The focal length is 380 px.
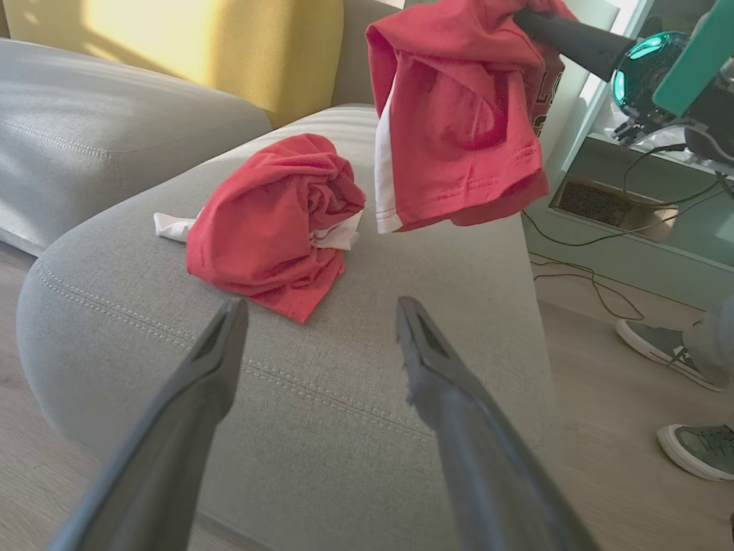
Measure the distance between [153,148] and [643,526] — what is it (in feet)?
3.40

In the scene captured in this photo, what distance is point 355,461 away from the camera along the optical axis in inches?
11.36

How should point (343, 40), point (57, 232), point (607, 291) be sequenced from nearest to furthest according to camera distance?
point (57, 232) → point (343, 40) → point (607, 291)

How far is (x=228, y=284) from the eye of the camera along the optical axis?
0.31 meters

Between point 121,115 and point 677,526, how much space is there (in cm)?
119.2

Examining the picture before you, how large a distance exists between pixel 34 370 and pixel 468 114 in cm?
46.8

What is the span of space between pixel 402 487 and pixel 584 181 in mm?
1274

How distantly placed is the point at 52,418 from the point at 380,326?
38.5 cm

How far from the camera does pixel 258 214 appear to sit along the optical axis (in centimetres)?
29.4

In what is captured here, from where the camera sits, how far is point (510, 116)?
0.24 m

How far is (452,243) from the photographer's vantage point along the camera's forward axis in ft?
1.52

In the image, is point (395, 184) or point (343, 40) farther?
point (343, 40)

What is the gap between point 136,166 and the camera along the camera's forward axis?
0.60 meters

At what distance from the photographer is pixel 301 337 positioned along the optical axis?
1.025ft

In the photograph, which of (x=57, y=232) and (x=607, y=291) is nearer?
(x=57, y=232)

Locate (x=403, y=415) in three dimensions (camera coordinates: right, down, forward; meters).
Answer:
(0.027, 0.106, 0.293)

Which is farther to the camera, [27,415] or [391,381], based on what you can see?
[27,415]

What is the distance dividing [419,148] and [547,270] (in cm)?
118.0

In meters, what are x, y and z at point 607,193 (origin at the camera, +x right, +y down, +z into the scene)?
(0.766, -0.264, 1.260)

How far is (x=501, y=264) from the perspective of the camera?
1.534ft

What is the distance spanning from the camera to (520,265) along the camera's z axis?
0.49 m

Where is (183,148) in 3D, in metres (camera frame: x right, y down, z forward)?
(-0.345, -0.240, 0.673)

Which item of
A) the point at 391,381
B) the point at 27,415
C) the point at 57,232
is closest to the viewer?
the point at 391,381
